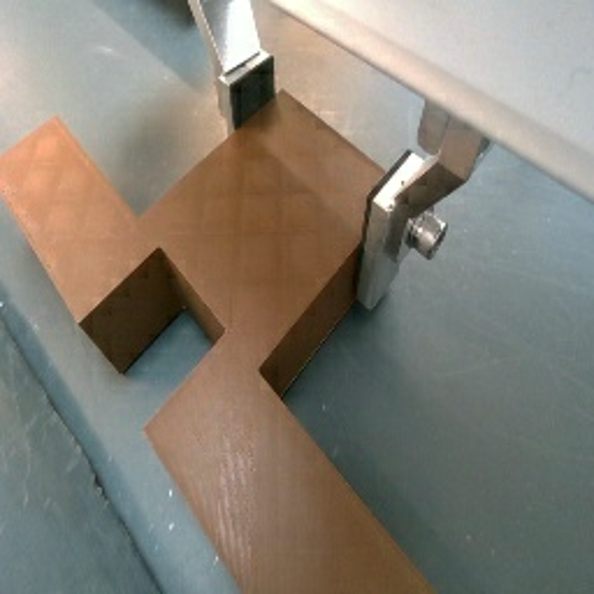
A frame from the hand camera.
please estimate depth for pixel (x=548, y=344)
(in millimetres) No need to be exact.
136

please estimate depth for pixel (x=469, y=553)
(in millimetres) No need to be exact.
111

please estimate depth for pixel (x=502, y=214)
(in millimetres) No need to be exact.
160

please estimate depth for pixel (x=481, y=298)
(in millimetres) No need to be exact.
144

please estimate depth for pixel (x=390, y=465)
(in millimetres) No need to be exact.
121

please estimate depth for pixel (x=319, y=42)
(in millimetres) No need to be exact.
210

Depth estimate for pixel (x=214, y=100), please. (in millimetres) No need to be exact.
193

